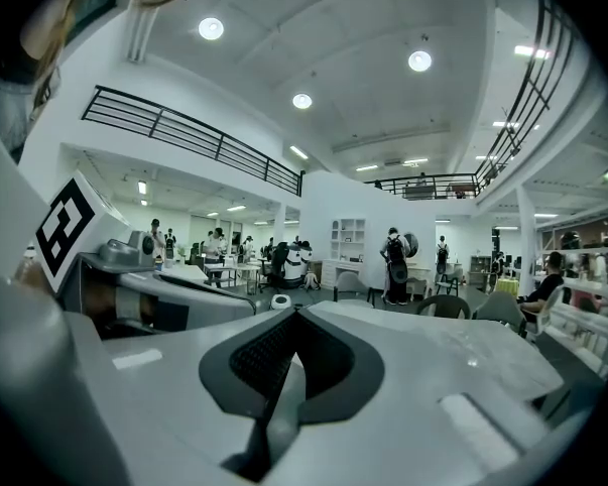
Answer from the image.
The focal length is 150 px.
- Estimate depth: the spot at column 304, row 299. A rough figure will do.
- It's about 2.86 m away.
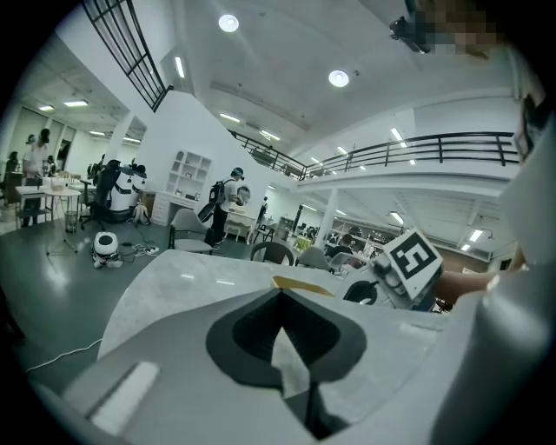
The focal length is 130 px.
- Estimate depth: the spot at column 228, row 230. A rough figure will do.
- It's about 3.34 m away.
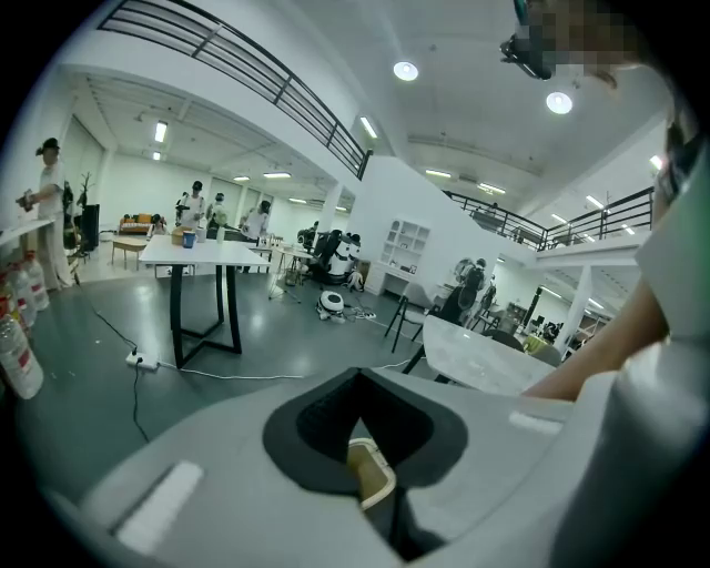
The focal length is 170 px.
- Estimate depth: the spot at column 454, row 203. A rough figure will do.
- It's about 3.21 m away.
